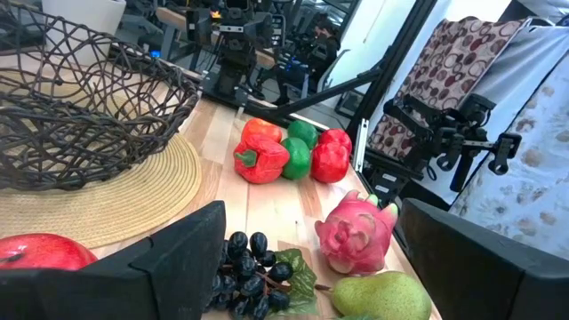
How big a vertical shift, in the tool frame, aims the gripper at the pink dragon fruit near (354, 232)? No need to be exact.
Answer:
Down: 0.13 m.
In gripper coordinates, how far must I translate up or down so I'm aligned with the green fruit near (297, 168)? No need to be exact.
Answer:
Down: 0.13 m.
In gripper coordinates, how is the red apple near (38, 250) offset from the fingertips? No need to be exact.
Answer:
Left: 0.15 m, down: 0.04 m, forward: 0.04 m.
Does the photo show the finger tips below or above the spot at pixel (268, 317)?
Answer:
Above.
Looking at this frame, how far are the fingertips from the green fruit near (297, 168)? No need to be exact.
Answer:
0.40 m.
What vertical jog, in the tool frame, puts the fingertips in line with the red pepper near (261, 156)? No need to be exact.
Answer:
Down: 0.09 m.
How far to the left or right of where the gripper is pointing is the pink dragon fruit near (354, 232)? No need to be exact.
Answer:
Right: 0.06 m.
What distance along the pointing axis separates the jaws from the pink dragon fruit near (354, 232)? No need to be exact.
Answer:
0.18 m.
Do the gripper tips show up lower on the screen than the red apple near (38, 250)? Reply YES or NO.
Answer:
NO.
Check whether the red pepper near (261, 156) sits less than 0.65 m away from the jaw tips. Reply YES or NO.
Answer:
YES.
